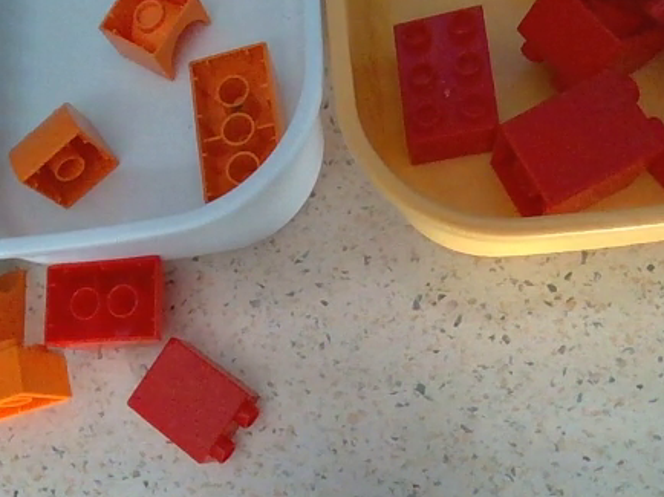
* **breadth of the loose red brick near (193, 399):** 4.1 cm
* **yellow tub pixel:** (563, 230)
